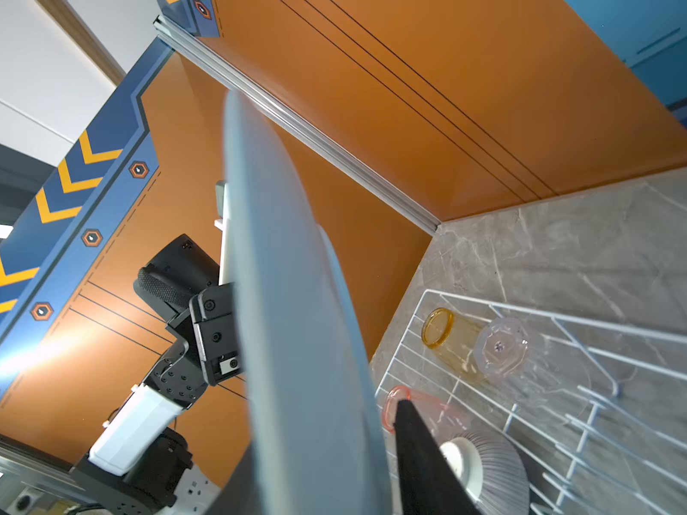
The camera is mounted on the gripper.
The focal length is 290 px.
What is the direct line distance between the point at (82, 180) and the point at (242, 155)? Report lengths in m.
approx 0.928 m

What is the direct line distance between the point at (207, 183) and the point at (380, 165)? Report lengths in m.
approx 0.482 m

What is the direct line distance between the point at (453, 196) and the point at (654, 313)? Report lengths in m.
approx 0.488 m

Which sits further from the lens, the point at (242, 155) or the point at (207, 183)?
Probably the point at (207, 183).

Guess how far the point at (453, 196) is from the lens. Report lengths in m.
About 0.745 m.

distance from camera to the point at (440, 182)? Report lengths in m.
Approximately 0.724 m.

